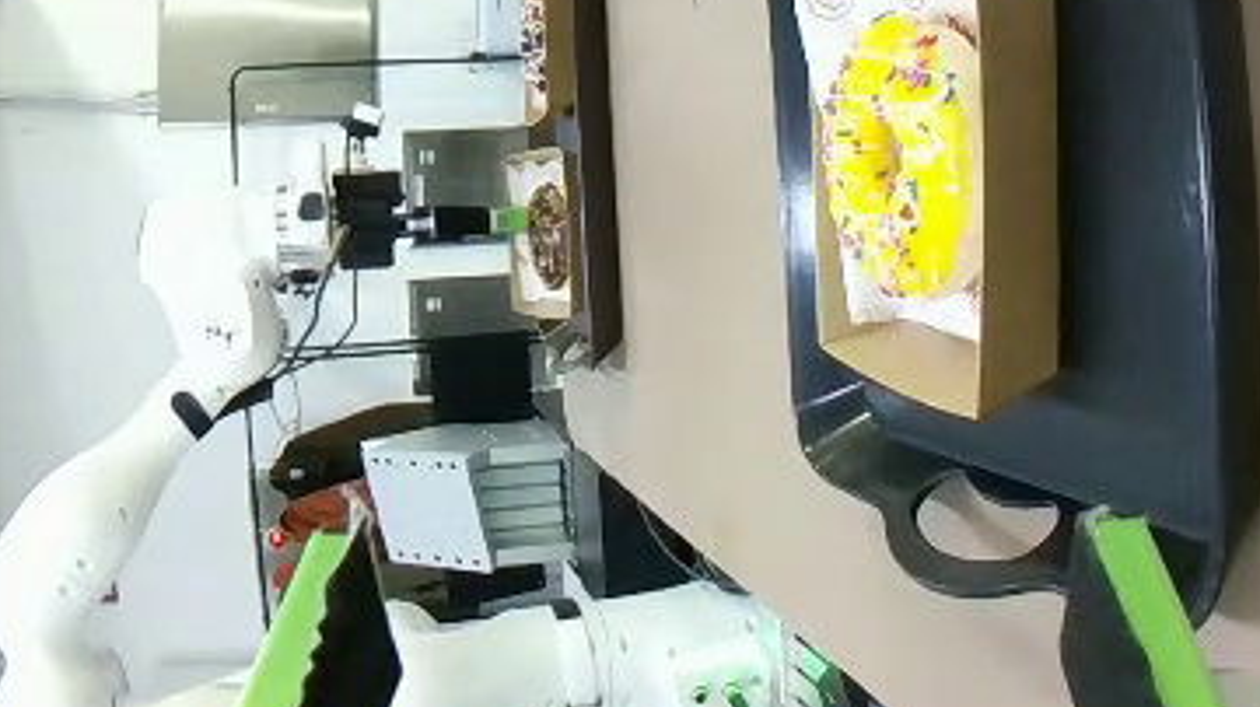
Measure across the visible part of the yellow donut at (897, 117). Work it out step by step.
Real size: about 9.4 cm
Opposite edges: (901, 15), (901, 295)
Size in pixels = 295 - 15 = 280 px
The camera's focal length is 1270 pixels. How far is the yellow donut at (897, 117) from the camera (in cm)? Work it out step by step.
Distance from the camera = focal length * real size / size in pixels = 1270 * 9.4 / 280 = 42.6 cm
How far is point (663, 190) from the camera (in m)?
0.87
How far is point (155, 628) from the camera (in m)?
4.31
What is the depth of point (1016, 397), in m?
0.41
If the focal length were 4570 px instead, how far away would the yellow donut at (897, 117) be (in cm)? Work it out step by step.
Distance from the camera = focal length * real size / size in pixels = 4570 * 9.4 / 280 = 153.4 cm
